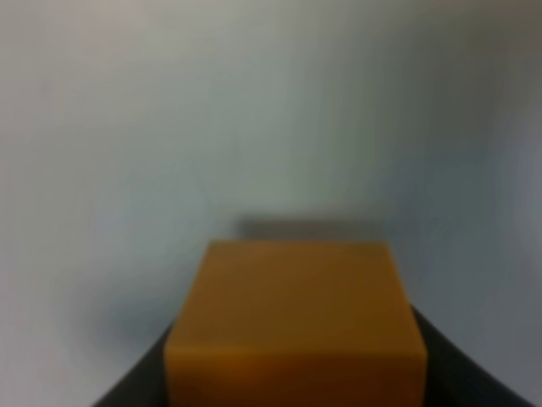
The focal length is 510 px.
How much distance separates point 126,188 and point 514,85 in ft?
0.31

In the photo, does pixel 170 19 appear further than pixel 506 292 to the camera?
No

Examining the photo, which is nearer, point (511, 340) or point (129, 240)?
point (511, 340)

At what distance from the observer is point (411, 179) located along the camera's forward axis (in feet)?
0.41

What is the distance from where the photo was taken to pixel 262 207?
12.7 centimetres

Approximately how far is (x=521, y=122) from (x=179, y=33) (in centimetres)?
8.0

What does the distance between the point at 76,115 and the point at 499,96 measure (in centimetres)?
9.6

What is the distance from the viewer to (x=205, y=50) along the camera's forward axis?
112mm

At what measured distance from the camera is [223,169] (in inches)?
4.83

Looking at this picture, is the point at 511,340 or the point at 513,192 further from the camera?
the point at 513,192

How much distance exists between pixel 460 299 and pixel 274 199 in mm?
58

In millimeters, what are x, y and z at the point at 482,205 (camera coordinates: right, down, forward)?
(53, 0, 127)

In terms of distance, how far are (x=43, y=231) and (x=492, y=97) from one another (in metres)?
0.11

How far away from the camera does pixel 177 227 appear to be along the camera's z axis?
13.1 centimetres

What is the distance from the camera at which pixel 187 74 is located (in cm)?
11.4

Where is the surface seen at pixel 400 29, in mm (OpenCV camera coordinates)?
(28, -38, 110)

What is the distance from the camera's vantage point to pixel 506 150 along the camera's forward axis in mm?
121

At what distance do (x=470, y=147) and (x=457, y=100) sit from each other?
0.01 meters

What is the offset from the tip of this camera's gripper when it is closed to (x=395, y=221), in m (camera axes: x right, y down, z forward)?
(0.027, -0.027, 0.008)

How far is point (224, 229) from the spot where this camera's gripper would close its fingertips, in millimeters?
32

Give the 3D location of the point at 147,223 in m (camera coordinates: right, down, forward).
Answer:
(-0.031, 0.004, 0.131)

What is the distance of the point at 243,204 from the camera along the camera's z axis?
127 millimetres

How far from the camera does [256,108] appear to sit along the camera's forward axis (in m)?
0.12

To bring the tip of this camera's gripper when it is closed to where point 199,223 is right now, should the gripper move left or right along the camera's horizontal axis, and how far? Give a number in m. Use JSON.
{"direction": "left", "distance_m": 0.023}
